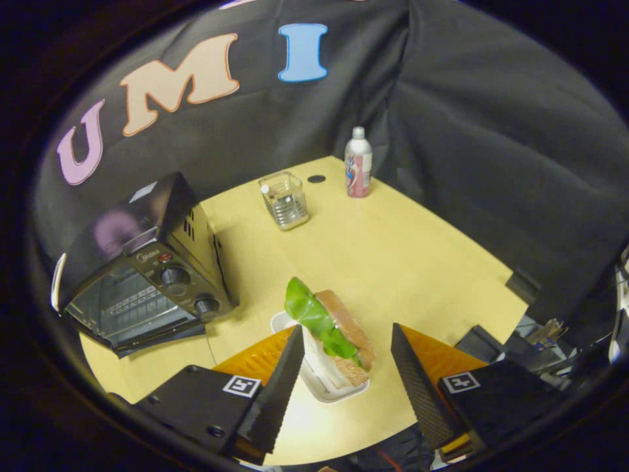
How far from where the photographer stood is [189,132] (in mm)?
470

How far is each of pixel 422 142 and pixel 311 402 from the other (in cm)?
89.4

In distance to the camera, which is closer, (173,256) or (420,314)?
(173,256)

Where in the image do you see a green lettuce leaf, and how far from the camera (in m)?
(312,314), 0.164 m

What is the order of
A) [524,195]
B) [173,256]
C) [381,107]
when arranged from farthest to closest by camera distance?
[381,107]
[524,195]
[173,256]

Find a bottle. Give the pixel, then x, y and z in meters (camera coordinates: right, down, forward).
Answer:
[358, 162], at (0.092, -0.190, 0.451)

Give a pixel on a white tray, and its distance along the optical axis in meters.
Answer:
[326,387], 0.196 meters

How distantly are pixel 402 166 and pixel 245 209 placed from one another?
2.194 feet

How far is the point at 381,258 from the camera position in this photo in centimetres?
36.4

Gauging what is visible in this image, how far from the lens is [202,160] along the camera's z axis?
558 millimetres

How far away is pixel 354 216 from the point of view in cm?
46.6

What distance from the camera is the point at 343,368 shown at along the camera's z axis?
0.140 metres

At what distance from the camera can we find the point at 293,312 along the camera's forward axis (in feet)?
0.568

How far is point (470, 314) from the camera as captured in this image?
24.4cm

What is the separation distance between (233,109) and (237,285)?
0.544 metres

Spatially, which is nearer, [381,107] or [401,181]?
[381,107]

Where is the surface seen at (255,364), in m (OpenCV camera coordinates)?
(-0.033, 0.073, 0.088)

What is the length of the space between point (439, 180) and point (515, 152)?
1.126 feet

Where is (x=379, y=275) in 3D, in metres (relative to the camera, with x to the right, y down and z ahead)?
(0.106, 0.075, 0.336)

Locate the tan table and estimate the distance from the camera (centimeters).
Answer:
[385, 262], 35.5 centimeters

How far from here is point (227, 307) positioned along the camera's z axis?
0.289 metres
